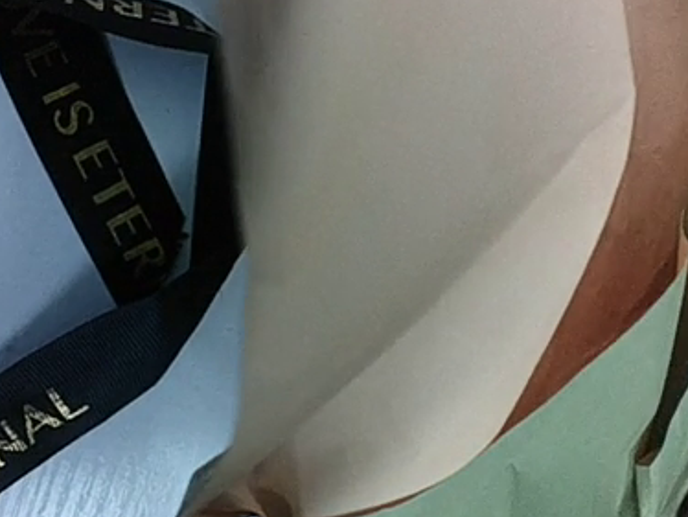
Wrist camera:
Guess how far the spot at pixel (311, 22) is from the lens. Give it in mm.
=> 157 mm
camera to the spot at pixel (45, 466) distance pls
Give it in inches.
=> 5.3 in
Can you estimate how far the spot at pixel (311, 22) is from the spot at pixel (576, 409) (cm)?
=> 15.4 cm
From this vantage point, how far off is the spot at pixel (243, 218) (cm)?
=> 15.3 cm
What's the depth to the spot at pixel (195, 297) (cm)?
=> 14.7 cm
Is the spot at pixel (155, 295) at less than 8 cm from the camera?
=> no
